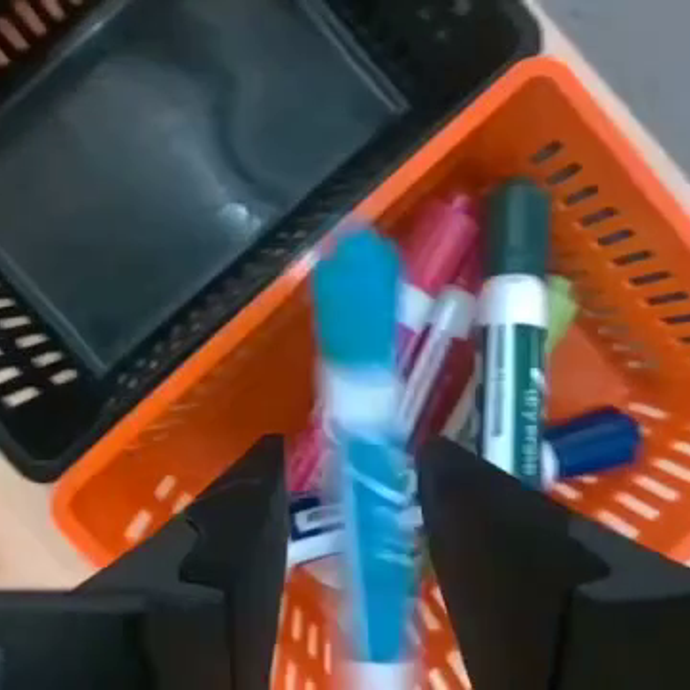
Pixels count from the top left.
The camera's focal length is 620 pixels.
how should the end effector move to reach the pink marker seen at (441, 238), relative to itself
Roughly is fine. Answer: Right by 29 mm, up by 24 mm and forward by 72 mm.
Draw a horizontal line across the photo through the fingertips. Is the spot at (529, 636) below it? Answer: Yes.
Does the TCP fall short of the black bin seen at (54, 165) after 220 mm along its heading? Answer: No.
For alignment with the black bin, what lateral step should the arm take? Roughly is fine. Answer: Left by 83 mm.
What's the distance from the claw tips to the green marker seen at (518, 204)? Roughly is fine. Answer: 87 mm.
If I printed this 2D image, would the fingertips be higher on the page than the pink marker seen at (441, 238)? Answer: No.
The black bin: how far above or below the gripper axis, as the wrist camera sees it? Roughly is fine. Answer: Up by 42 mm.
